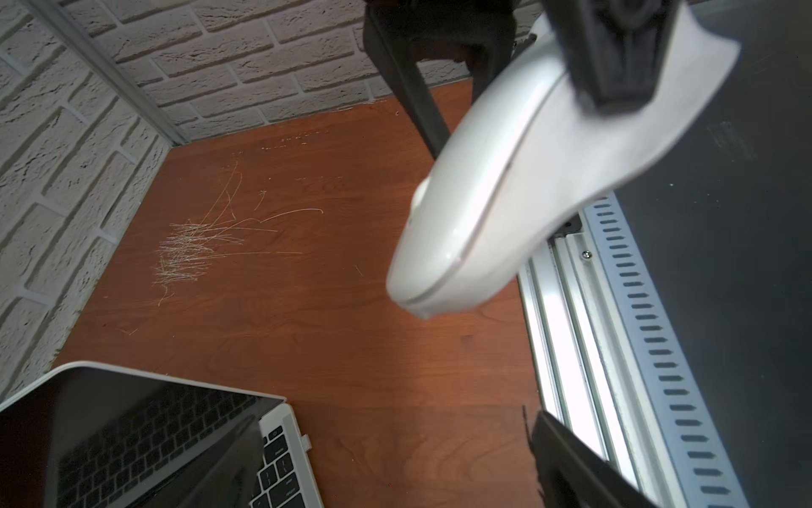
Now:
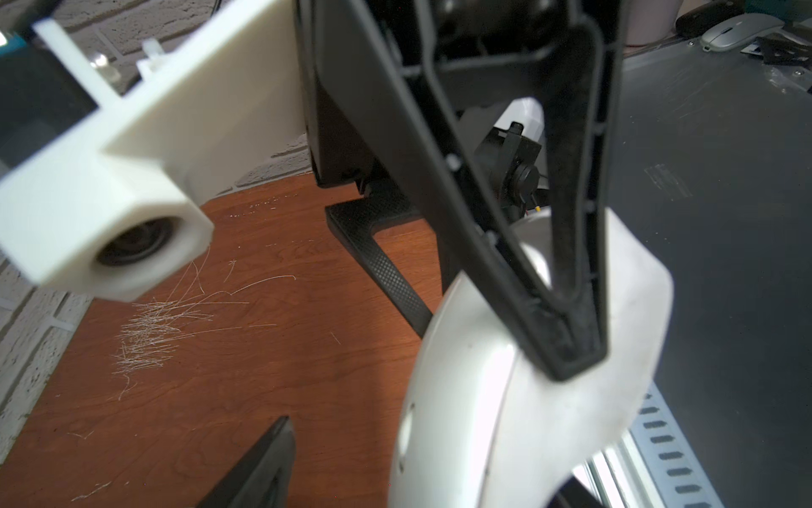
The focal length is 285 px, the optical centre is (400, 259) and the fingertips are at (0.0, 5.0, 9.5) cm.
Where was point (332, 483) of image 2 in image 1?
[348, 394]
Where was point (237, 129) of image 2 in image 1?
out of view
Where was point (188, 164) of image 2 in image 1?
out of view
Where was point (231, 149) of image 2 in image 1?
out of view
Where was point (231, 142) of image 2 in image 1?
out of view
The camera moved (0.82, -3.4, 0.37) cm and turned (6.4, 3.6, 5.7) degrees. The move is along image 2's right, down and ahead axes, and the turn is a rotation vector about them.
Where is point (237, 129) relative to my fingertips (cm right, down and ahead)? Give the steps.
Match in image 1: out of view, so can't triangulate
Estimated depth: about 8.1 cm
Right of the camera: about -4.6 cm
Down from the camera: about -3.5 cm
Offset = (right, down, depth) - fingertips = (-4.6, -3.5, 8.1) - (0.0, 5.0, 9.5) = (-4.6, -8.5, -1.4) cm
Between the fingers? no
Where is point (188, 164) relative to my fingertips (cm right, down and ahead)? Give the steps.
Match in image 1: out of view, so can't triangulate
Estimated depth: about 7.7 cm
Right of the camera: about -5.7 cm
Down from the camera: about -2.4 cm
Offset = (right, down, depth) - fingertips = (-5.7, -2.4, 7.7) - (0.0, 5.0, 9.5) = (-5.7, -7.4, -1.8) cm
Between the fingers? no
